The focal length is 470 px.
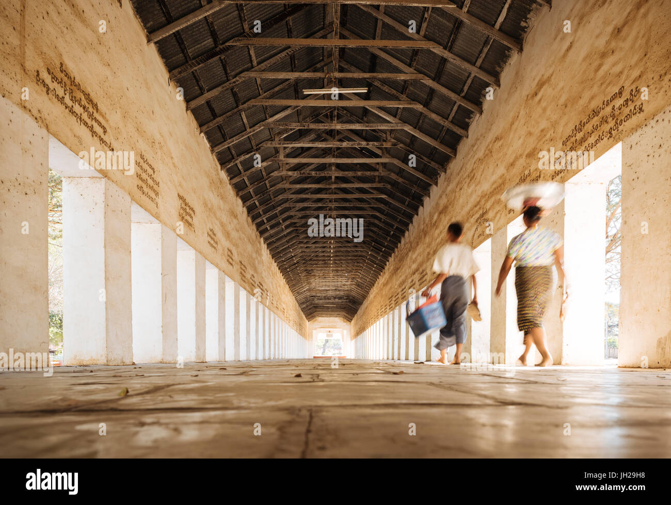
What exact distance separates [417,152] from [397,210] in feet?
17.5

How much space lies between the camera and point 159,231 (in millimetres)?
8297

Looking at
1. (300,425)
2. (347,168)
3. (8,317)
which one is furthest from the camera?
(347,168)

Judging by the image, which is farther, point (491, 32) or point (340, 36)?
point (340, 36)

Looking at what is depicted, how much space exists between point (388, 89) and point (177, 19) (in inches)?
202

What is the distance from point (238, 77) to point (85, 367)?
271 inches

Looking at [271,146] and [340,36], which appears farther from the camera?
[271,146]

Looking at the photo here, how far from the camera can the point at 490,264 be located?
10609 mm

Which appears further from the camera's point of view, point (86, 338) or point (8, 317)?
point (86, 338)

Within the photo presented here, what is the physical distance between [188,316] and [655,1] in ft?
32.3

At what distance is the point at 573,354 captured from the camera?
264 inches

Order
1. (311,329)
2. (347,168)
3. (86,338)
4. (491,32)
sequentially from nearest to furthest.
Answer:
(86,338) < (491,32) < (347,168) < (311,329)

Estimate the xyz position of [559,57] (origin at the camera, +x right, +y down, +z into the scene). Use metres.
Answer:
(3.25, -2.83, 6.82)

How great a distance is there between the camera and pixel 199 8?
7840 mm

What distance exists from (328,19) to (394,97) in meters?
2.64

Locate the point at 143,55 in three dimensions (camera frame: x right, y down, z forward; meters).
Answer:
(-3.06, -3.13, 7.50)

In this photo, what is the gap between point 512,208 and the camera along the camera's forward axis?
8.27 m

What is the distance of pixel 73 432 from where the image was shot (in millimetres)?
1124

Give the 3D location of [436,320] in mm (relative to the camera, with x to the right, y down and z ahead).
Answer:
(1545, 1042, 7172)

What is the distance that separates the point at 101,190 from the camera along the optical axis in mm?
6199

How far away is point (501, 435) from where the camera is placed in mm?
1113

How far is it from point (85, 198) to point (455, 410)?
19.9ft

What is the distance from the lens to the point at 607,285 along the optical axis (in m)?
23.7
